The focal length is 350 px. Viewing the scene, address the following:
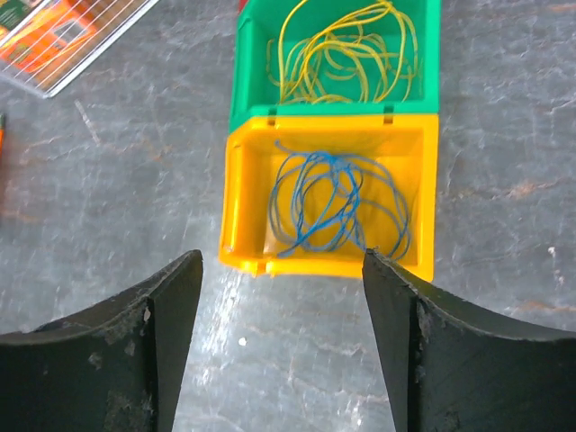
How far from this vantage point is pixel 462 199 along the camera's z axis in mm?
314

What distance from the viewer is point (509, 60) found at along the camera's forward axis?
0.32 m

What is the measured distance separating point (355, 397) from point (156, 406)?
0.26 m

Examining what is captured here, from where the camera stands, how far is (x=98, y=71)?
1.360 ft

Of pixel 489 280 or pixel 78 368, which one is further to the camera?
pixel 489 280

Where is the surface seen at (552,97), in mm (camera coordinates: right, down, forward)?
(234, -105, 307)

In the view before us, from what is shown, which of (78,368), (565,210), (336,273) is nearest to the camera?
(78,368)

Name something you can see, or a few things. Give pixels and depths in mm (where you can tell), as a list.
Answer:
- blue cable (333,207)
- yellow bin (247,261): 273 mm

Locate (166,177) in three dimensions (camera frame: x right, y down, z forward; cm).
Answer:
(-13.0, -4.2, 38.0)

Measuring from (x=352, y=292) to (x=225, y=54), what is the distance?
0.928 feet

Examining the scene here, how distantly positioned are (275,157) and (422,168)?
14.6 centimetres

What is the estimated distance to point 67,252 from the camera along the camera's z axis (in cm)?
39.8

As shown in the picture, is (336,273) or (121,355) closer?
(121,355)

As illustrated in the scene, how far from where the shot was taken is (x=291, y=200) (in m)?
0.34

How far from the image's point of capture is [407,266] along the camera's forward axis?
24.8cm

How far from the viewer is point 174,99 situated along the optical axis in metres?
0.39

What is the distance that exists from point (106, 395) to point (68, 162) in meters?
0.42

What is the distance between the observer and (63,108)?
42.0 cm
